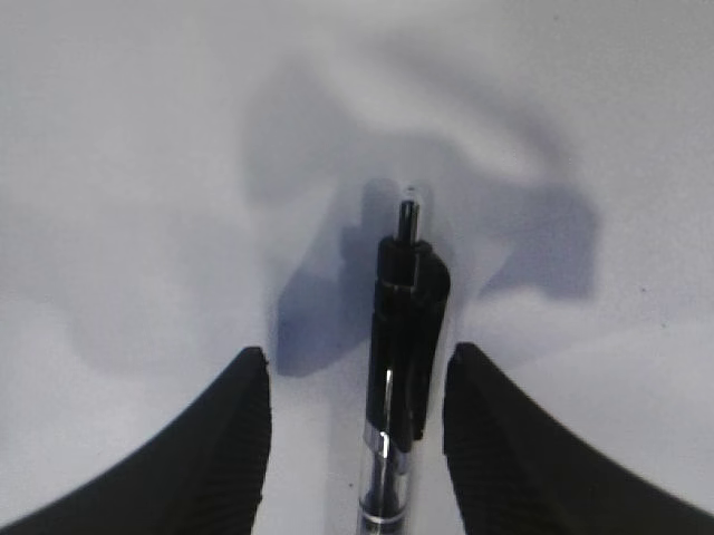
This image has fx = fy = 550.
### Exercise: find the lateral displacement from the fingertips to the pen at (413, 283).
0.5 inches to the right.

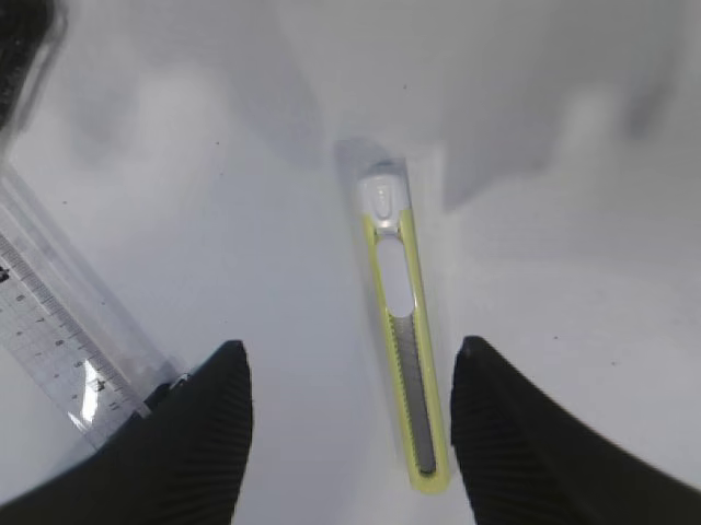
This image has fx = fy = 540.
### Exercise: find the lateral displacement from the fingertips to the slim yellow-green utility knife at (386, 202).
0.5 inches to the right.

